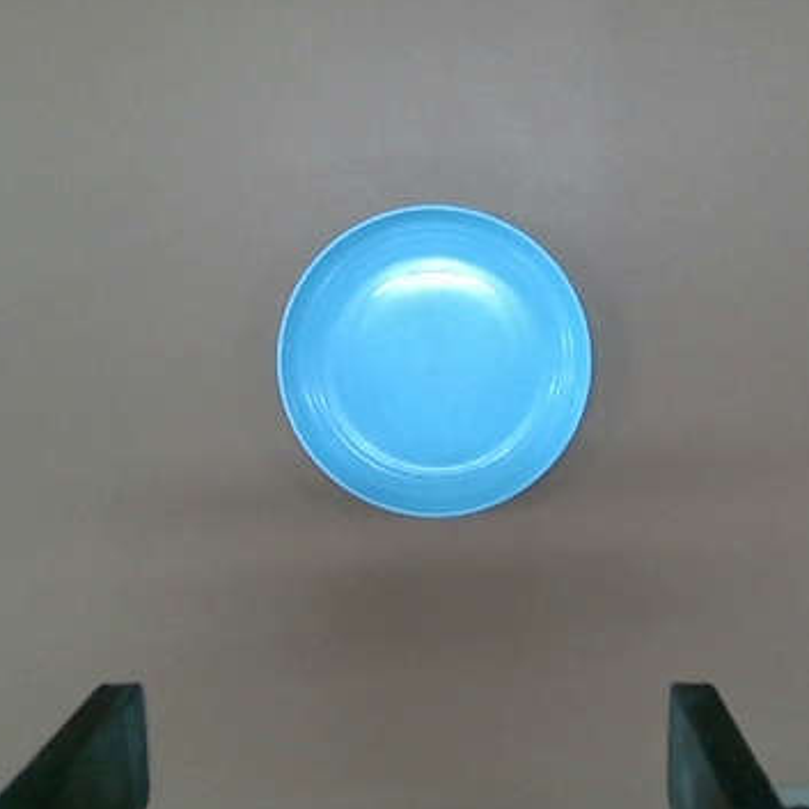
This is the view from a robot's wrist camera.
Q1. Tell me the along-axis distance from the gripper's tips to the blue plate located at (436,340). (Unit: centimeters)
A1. Looks like 41.6 cm.

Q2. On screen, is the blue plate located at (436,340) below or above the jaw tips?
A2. In the picture, the blue plate located at (436,340) is above the jaw tips.

